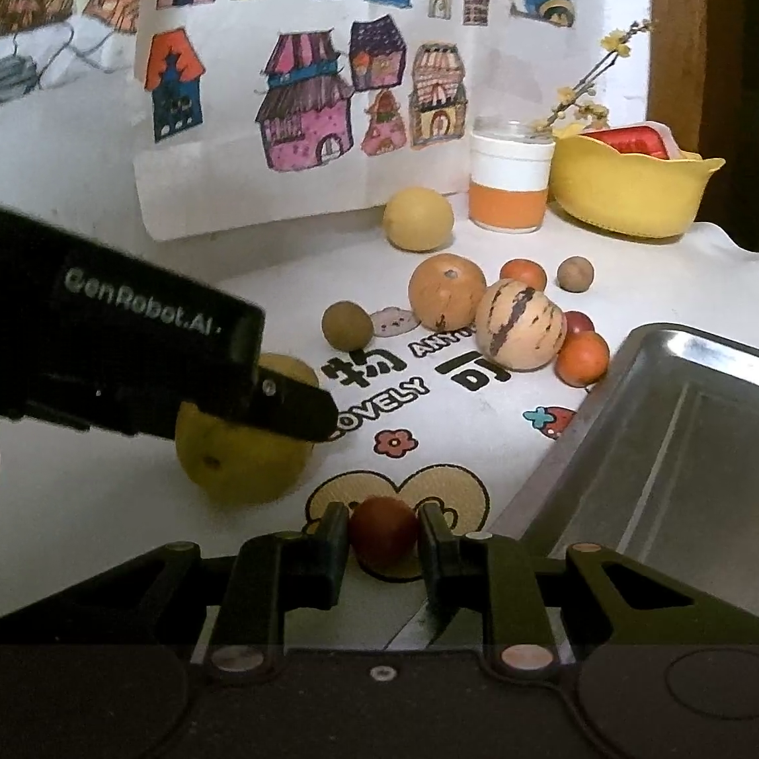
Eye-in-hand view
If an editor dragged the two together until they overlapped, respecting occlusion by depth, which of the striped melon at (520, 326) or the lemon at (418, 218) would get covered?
the lemon
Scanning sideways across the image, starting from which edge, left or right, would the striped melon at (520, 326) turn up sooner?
right
